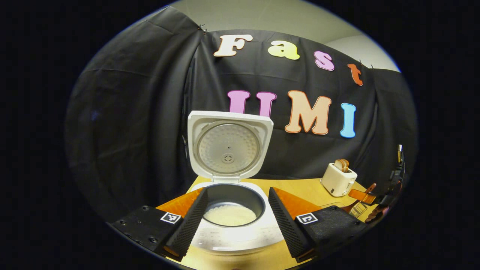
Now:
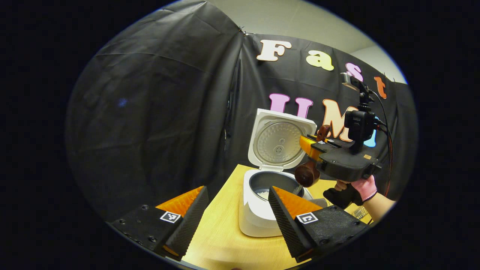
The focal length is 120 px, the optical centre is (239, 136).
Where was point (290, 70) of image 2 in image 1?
[249, 63]
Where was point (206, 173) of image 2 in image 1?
[171, 184]
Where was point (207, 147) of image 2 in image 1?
[164, 157]
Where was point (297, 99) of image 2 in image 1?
[258, 94]
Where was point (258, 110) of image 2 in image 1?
[191, 113]
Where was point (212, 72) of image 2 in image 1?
[160, 75]
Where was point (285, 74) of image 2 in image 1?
[245, 68]
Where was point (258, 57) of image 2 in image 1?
[215, 53]
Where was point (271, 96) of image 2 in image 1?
[230, 94]
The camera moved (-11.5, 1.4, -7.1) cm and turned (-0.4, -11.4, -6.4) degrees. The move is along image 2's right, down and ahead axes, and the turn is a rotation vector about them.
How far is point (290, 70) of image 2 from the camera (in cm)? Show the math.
Match in image 1: (249, 63)
Lens distortion: too large to triangulate
Depth ≈ 69.3 cm
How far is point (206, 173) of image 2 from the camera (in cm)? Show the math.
Match in image 1: (171, 184)
Lens distortion: too large to triangulate
Depth ≈ 76.4 cm
